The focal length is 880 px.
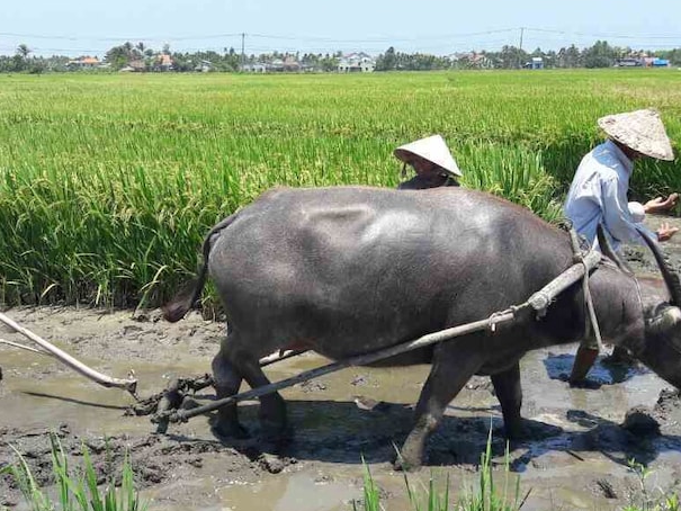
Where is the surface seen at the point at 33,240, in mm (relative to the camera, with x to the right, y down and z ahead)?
(-2218, -110, 6223)

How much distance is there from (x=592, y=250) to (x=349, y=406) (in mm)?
1563

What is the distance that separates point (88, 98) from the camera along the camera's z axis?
22.8 meters

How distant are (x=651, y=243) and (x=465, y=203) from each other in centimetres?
85

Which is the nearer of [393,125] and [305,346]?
[305,346]

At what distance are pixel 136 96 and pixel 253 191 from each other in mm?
18644

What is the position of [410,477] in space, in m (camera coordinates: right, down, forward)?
(0.31, 0.98, 3.92)

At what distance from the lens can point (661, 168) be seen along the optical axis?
34.7 feet

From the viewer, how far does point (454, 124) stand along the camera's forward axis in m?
13.2

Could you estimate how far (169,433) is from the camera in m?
4.30

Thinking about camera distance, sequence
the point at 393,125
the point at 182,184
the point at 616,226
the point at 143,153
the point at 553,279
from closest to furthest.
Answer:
the point at 553,279
the point at 616,226
the point at 182,184
the point at 143,153
the point at 393,125

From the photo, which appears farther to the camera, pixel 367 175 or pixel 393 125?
pixel 393 125

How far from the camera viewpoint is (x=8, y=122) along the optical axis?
1502 cm

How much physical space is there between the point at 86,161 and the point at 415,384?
3792 millimetres

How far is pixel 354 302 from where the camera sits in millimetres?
3876

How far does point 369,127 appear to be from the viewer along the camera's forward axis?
13.2 meters

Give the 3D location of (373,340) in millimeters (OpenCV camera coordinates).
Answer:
(145, 381, 3968)

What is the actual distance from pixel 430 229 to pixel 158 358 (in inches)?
91.6

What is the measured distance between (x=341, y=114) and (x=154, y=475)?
40.6 ft

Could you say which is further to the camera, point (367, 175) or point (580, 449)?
point (367, 175)

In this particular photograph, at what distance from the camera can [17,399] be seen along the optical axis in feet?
15.5

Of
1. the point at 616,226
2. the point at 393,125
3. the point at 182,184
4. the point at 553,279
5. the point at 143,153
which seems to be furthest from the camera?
the point at 393,125

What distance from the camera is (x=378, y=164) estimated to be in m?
7.64
